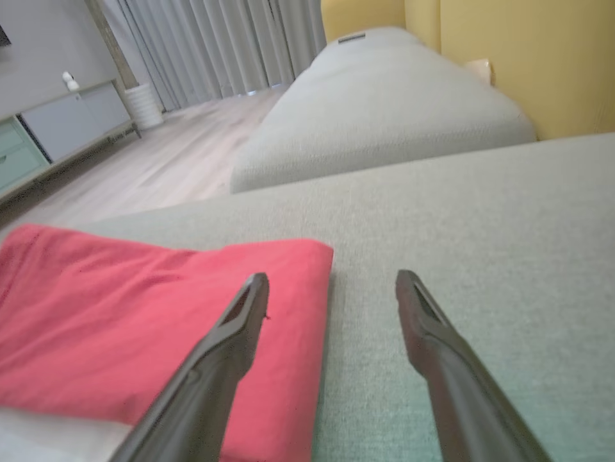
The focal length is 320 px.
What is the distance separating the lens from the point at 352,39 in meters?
1.765

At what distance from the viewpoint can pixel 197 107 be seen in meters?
3.590

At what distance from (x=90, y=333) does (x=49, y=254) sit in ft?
0.238

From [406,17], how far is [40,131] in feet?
8.208

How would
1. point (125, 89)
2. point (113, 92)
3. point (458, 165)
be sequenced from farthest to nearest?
point (125, 89), point (113, 92), point (458, 165)

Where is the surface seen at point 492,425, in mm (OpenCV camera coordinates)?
(35, 36, 54)

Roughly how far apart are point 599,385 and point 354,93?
70.5 cm

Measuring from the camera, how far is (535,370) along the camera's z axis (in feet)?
0.424

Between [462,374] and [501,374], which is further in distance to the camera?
[501,374]

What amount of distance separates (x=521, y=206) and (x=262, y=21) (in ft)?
12.142

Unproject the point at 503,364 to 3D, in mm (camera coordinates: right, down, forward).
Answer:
(90, 62, 135)

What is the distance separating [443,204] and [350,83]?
0.661 metres

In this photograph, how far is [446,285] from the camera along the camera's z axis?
0.590ft

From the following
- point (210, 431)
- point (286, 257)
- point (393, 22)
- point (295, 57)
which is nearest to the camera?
point (210, 431)

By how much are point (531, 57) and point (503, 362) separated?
626 mm

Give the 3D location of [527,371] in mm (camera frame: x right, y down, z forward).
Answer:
(99, 63, 130)

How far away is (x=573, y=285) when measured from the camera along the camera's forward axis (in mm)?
159

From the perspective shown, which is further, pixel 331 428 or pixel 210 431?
pixel 331 428

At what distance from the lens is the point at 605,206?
0.207 meters

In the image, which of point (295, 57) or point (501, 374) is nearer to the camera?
point (501, 374)

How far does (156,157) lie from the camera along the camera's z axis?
2.230 meters

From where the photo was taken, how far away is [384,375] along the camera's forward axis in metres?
0.145

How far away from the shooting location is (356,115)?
601 mm
